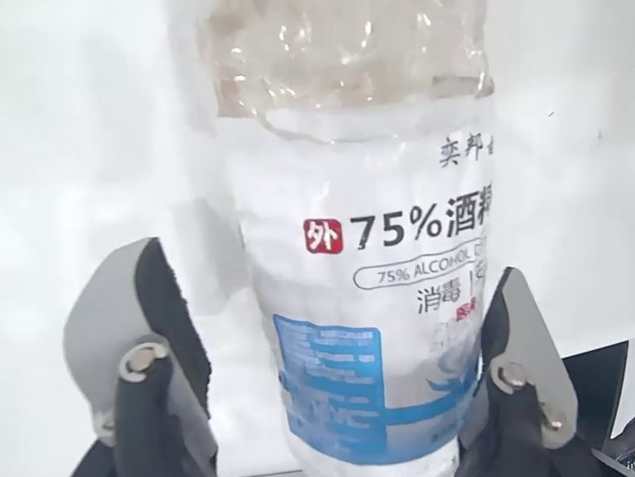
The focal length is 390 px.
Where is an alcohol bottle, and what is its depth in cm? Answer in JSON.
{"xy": [352, 155], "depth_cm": 6.6}
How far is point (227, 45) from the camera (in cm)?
6.4
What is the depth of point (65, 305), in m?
0.132
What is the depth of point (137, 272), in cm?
10.1
